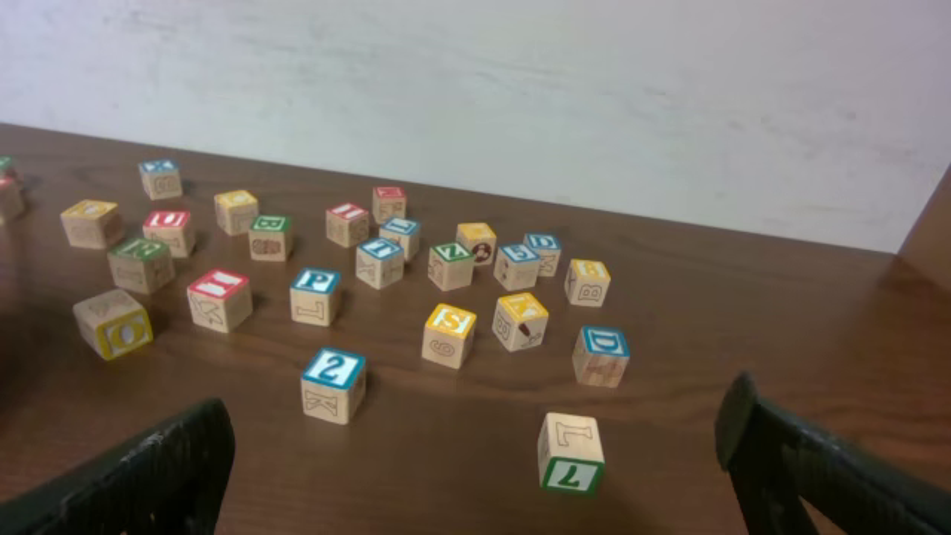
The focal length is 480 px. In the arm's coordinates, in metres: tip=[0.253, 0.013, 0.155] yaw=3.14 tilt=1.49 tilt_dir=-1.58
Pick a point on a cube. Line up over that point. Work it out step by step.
Cube: at (569, 437)
Going straight down, the gripper lands: below the image
Offset right in the image ≈ 0.069 m
Offset up in the image ≈ 0.121 m
Image right, in the arm's axes = (cos(yaw), sin(yaw)) = (cos(3.14), sin(3.14)) = (-1.000, 0.002)
Image up, in the arm's axes = (-sin(yaw), cos(yaw)) = (-0.002, -1.000)
Move = offset right × image right + offset up × image up = 0.069 × (-1.000, 0.002) + 0.121 × (-0.002, -1.000) = (-0.069, -0.121) m
New position = tip + move = (0.253, 0.013) + (-0.069, -0.121) = (0.184, -0.108) m
Length of the move = √((-0.069)² + (-0.121)²) = 0.139 m
Lined up before the move (within 0.02 m)? 0.139 ≥ 0.02, so no
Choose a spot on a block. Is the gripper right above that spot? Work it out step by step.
Block: at (335, 373)
Going straight down, the gripper lands: below the image
Offset right in the image ≈ -0.067 m
Offset up in the image ≈ 0.150 m
Image right, in the arm's axes = (cos(yaw), sin(yaw)) = (cos(3.14), sin(3.14)) = (-1.000, 0.002)
Image up, in the arm's axes = (-sin(yaw), cos(yaw)) = (-0.002, -1.000)
Move = offset right × image right + offset up × image up = -0.067 × (-1.000, 0.002) + 0.150 × (-0.002, -1.000) = (0.067, -0.150) m
New position = tip + move = (0.253, 0.013) + (0.067, -0.150) = (0.320, -0.137) m
Length of the move = √(0.067² + (-0.150)²) = 0.164 m
Lined up (within 0.02 m)? 0.164 ≥ 0.02, so no
